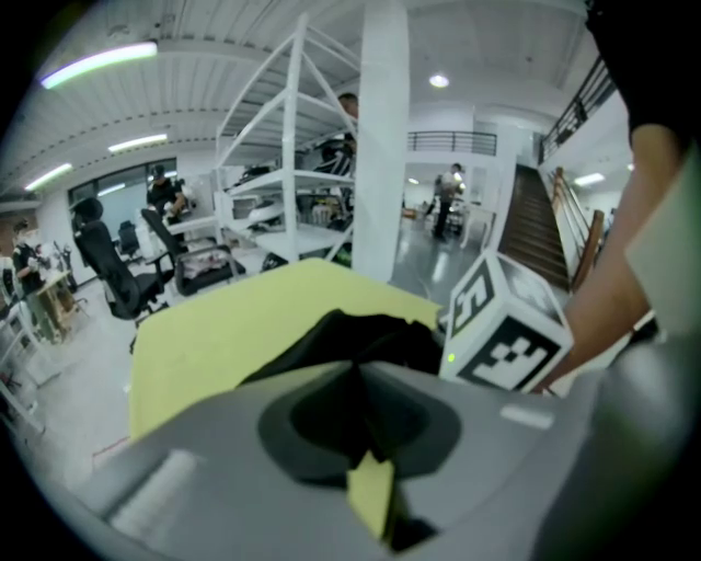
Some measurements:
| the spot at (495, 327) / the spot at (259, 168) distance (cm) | 204.4 |
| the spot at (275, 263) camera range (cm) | 145.3 |
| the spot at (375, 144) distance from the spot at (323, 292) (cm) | 90.1 |
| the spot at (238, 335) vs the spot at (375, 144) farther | spot at (375, 144) |
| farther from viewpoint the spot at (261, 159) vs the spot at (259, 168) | spot at (261, 159) |
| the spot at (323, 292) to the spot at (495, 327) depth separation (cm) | 36.9 |
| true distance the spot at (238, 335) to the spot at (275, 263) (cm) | 129.8 |
